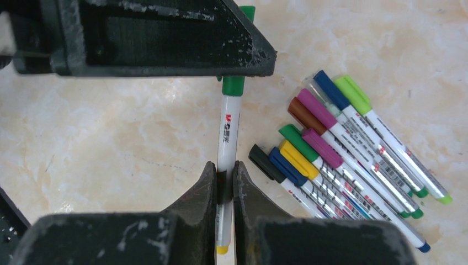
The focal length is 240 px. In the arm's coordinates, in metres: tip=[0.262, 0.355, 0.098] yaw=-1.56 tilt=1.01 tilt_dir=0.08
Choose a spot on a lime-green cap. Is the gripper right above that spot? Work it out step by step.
Lime-green cap: pixel (446, 200)
Where the gripper would land: (238, 166)
Error right in the image ≈ 0.177 m
Error up in the image ≈ -0.028 m
Image right, in the arm's axes = (cos(yaw), sin(yaw)) = (cos(-1.56), sin(-1.56)) = (0.011, -1.000)
Image up, in the arm's axes = (-sin(yaw), cos(yaw)) = (1.000, 0.011)
Move = error right × image right + error up × image up = 0.177 × (0.011, -1.000) + (-0.028) × (1.000, 0.011) = (-0.026, -0.177) m
Target = tip + move = (0.262, 0.355) + (-0.026, -0.177) = (0.236, 0.178) m
Length of the move = √((-0.026)² + (-0.177)²) = 0.179 m
Lined up (within 0.02 m)? 0.179 ≥ 0.02, so no
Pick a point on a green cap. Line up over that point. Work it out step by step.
Green cap: pixel (358, 99)
Where the gripper would land: (238, 166)
Error right in the image ≈ 0.109 m
Error up in the image ≈ 0.059 m
Image right, in the arm's axes = (cos(yaw), sin(yaw)) = (cos(-1.56), sin(-1.56)) = (0.011, -1.000)
Image up, in the arm's axes = (-sin(yaw), cos(yaw)) = (1.000, 0.011)
Move = error right × image right + error up × image up = 0.109 × (0.011, -1.000) + 0.059 × (1.000, 0.011) = (0.060, -0.108) m
Target = tip + move = (0.262, 0.355) + (0.060, -0.108) = (0.322, 0.247) m
Length of the move = √(0.060² + (-0.108)²) = 0.124 m
Lined up to begin with (within 0.02 m)? 0.124 ≥ 0.02, so no
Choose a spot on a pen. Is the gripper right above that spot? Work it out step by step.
Pen: pixel (348, 86)
Where the gripper would land: (238, 166)
Error right in the image ≈ 0.101 m
Error up in the image ≈ 0.071 m
Image right, in the arm's axes = (cos(yaw), sin(yaw)) = (cos(-1.56), sin(-1.56)) = (0.011, -1.000)
Image up, in the arm's axes = (-sin(yaw), cos(yaw)) = (1.000, 0.011)
Move = error right × image right + error up × image up = 0.101 × (0.011, -1.000) + 0.071 × (1.000, 0.011) = (0.072, -0.100) m
Target = tip + move = (0.262, 0.355) + (0.072, -0.100) = (0.334, 0.255) m
Length of the move = √(0.072² + (-0.100)²) = 0.123 m
Lined up (within 0.02 m)? 0.123 ≥ 0.02, so no
